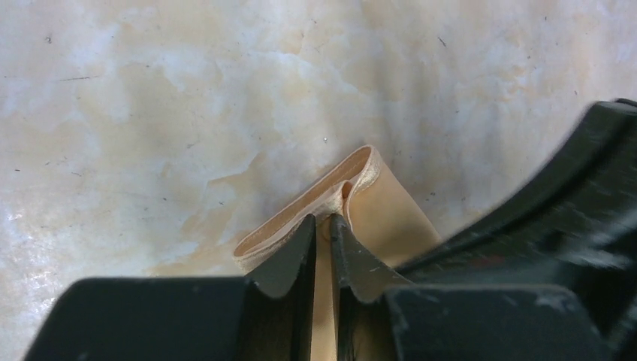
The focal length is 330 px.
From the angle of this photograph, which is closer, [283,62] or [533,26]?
[283,62]

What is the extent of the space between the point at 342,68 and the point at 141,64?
89 millimetres

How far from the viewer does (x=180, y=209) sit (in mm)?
140

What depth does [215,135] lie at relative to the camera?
5.65 inches

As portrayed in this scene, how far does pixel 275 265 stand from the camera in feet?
0.293

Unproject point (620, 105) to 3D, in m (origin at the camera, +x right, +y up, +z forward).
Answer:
(0.097, 0.024, 0.105)

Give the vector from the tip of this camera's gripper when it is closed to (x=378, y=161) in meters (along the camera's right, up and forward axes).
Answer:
(0.028, 0.029, 0.020)

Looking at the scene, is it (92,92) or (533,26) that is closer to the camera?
(92,92)

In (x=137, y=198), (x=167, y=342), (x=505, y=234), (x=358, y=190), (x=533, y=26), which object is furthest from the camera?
(x=533, y=26)

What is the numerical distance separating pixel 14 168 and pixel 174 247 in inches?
2.54

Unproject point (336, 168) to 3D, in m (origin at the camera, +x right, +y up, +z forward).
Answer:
(0.007, 0.006, 0.163)

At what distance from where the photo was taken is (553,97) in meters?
0.212

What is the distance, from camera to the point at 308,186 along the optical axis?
0.521ft

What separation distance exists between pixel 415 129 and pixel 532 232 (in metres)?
0.087

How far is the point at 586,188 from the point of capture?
0.322ft

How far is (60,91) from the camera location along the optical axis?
0.124 metres

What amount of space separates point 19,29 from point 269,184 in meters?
0.109

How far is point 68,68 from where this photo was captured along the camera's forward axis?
0.124 m

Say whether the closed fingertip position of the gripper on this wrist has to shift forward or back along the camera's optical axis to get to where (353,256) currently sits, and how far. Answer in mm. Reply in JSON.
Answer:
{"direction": "back", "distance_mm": 50}

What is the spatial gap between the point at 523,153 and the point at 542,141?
0.018m

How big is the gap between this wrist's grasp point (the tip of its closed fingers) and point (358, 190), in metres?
0.026

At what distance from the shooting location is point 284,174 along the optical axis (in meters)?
0.155

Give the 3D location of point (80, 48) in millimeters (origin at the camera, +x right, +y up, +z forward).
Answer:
(-95, 51, 125)

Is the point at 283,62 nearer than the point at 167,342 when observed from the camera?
No

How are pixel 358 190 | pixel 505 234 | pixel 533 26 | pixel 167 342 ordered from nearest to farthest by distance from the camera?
pixel 167 342 < pixel 505 234 < pixel 358 190 < pixel 533 26

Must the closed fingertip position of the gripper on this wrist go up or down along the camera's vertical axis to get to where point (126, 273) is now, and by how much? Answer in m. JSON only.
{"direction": "down", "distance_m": 0.020}

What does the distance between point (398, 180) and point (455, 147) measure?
4.3cm
